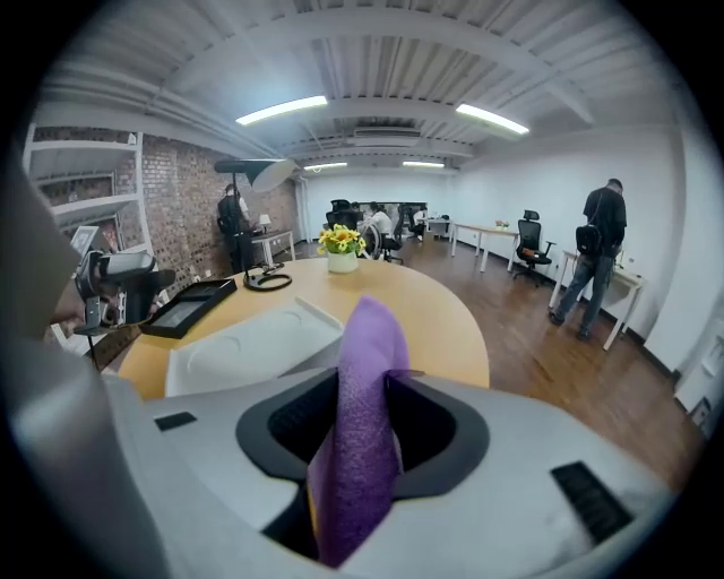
For this image, determine the depth of the surface at x=210, y=227. A rough figure will do.
approx. 7 ft
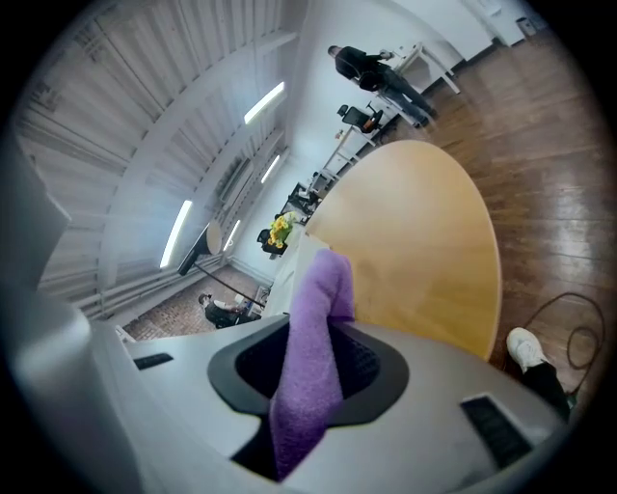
For this image, determine the depth of the surface at x=192, y=196. A rough figure will do.
approx. 9 ft
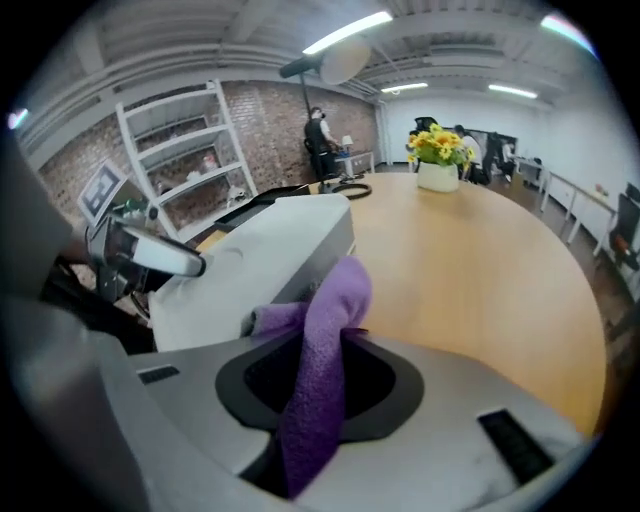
For this image, determine the depth of the surface at x=372, y=133. A rough figure will do.
approx. 14 ft
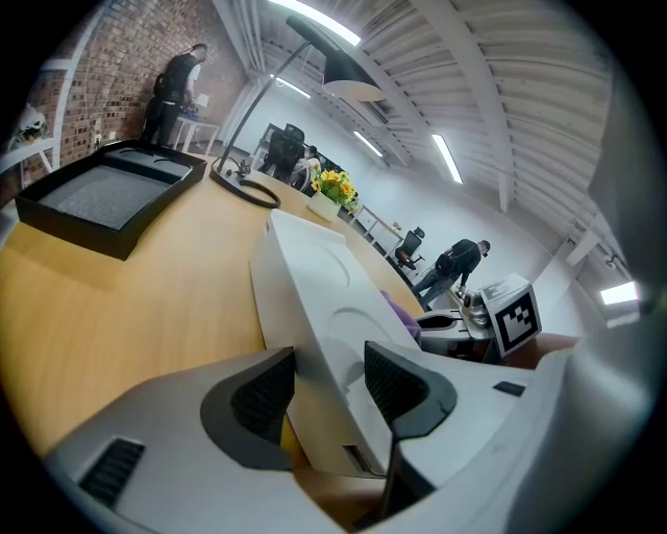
For this image, determine the depth of the surface at x=476, y=282. A rough figure will do.
approx. 8 ft
